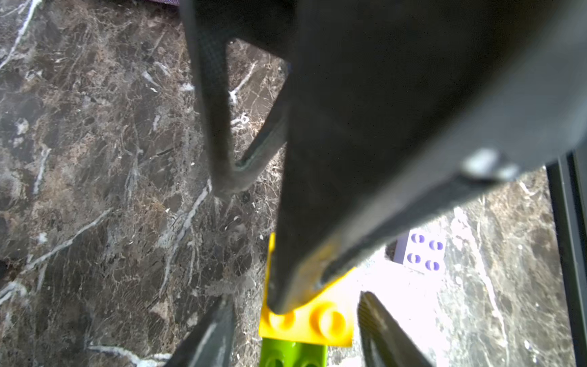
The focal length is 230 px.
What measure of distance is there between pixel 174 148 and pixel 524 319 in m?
0.356

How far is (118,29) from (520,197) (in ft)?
1.507

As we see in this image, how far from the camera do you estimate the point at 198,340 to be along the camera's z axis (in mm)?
71

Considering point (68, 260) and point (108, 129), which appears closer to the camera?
point (68, 260)

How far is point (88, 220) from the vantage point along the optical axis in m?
0.211

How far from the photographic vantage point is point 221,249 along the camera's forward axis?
21.0 cm

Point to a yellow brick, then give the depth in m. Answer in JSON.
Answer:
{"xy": [307, 323], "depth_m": 0.077}

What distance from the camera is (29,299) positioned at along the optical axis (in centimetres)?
19.8

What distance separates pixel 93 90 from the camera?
23.4 centimetres

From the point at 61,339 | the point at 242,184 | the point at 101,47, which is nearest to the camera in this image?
the point at 242,184

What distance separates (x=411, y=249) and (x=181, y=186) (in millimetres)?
216

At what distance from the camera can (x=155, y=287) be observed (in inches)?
7.98

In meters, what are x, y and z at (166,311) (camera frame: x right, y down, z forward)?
(-0.109, 0.103, 0.200)

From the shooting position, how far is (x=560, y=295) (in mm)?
213

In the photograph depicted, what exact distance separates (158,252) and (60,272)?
0.085 meters

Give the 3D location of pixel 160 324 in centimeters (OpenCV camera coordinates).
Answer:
(-11.3, 11.2, 19.8)

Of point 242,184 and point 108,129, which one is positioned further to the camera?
point 108,129

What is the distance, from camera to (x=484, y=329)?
20.6 cm
